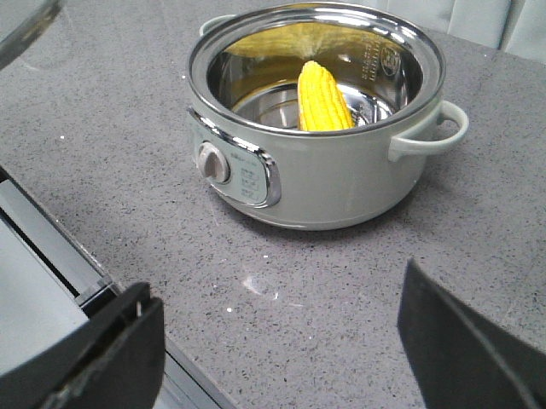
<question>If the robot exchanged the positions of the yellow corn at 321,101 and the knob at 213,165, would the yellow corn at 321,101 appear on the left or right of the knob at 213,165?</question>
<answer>Left.</answer>
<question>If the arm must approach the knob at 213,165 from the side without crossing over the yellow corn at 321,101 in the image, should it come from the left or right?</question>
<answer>Left.</answer>
